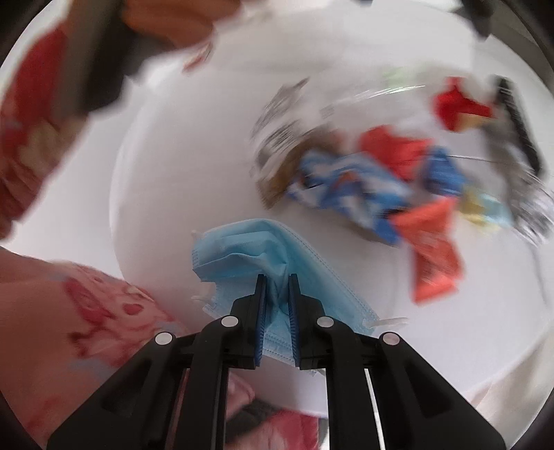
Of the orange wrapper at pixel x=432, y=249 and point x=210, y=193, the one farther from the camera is point x=210, y=193.
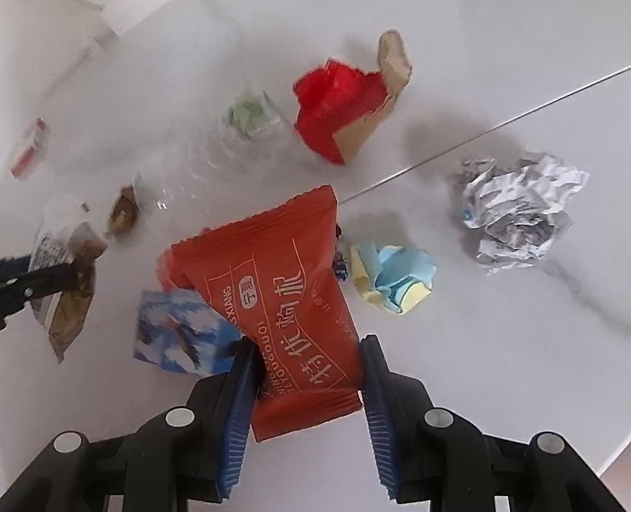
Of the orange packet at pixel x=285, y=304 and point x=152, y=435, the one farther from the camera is the orange packet at pixel x=285, y=304.
